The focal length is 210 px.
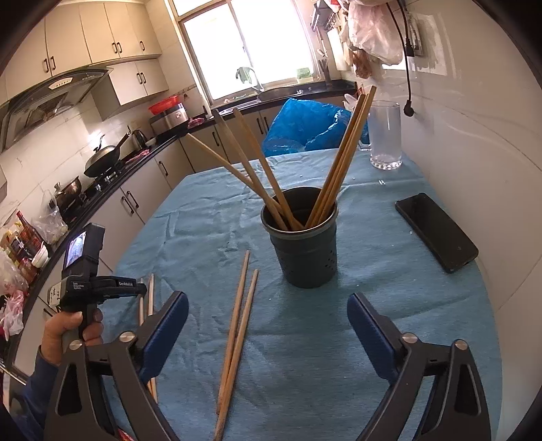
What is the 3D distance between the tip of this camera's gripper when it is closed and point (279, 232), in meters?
0.078

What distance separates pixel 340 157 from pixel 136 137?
2001mm

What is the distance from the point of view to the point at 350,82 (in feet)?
3.666

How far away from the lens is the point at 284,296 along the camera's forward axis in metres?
0.254

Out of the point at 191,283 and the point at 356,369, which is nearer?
the point at 356,369

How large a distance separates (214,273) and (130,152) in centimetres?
191.1

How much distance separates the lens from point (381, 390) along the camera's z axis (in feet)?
0.448

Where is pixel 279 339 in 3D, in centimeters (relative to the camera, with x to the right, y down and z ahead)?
(1.4, 11.7, 21.3)

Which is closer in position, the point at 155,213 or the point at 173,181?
the point at 155,213

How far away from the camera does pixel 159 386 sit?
0.610ft

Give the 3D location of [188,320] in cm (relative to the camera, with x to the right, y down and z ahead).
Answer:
(-11.0, 11.9, 26.0)

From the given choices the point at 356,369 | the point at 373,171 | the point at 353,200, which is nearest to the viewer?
the point at 356,369

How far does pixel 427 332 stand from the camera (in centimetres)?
15.9

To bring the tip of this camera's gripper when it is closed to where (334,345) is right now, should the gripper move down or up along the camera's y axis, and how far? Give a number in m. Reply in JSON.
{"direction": "down", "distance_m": 0.080}

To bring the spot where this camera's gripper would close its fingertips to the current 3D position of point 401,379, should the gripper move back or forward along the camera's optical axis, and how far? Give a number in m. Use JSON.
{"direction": "back", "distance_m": 0.087}

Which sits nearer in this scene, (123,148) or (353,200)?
(353,200)

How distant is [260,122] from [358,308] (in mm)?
1520

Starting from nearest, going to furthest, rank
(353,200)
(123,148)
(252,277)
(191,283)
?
1. (252,277)
2. (191,283)
3. (353,200)
4. (123,148)

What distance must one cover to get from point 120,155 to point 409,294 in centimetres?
208.0

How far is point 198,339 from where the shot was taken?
235mm

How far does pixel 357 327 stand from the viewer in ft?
0.293

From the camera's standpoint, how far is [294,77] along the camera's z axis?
153.5cm

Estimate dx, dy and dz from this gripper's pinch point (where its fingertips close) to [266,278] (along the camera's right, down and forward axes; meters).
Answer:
(-0.002, 0.023, 0.153)

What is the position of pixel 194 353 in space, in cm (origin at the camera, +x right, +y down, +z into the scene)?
(-9.2, 14.9, 21.9)

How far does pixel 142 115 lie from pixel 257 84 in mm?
1238

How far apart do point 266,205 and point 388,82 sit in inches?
32.09

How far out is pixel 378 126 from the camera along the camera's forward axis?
35.1cm
